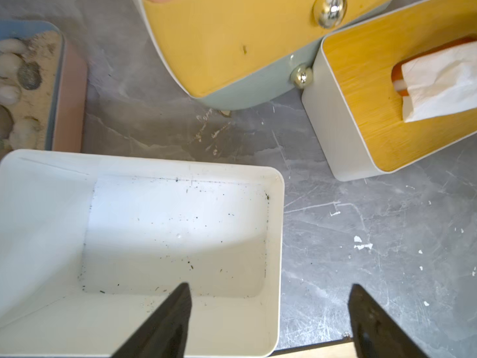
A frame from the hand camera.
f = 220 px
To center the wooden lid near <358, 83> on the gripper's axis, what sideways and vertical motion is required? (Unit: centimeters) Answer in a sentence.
The in-plane displacement from the gripper axis to the wooden lid near <358, 83> amounts to 8.1 cm to the right and 6.6 cm up.
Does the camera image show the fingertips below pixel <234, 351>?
Nope.
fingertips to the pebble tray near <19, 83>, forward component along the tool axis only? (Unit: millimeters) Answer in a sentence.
Moving straight along its axis, the tool tip reaches the level of the pebble tray near <19, 83> after 182 mm.
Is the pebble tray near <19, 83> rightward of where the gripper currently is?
Nope
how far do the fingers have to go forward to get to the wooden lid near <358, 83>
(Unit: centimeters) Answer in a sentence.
The forward offset of the wooden lid near <358, 83> from the gripper's fingertips along the gripper's pointing direction is 14.2 cm.
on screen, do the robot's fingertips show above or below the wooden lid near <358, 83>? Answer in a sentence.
In the frame, the robot's fingertips are below the wooden lid near <358, 83>.
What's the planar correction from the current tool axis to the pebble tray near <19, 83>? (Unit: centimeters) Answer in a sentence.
Aligning the claw with the pebble tray near <19, 83> in the gripper's own frame takes 26.0 cm to the left and 6.2 cm up.
